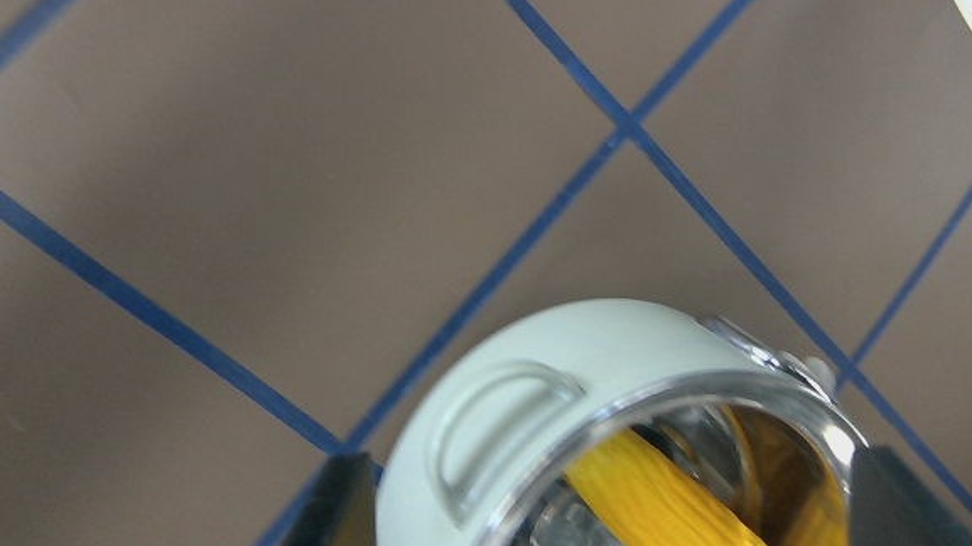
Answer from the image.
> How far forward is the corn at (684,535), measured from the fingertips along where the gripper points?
8.3 inches.
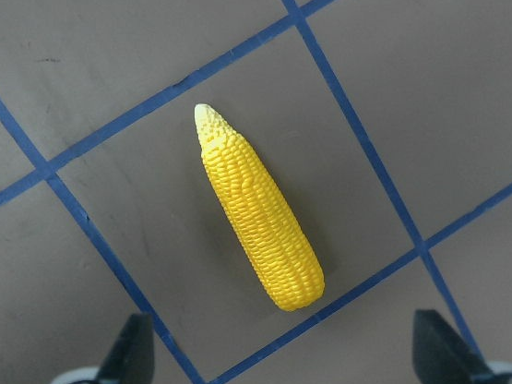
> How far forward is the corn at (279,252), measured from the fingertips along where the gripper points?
6.6 inches.
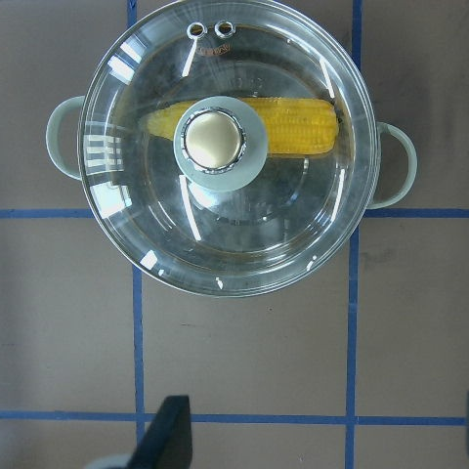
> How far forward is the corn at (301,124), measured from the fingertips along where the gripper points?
9.8 inches.
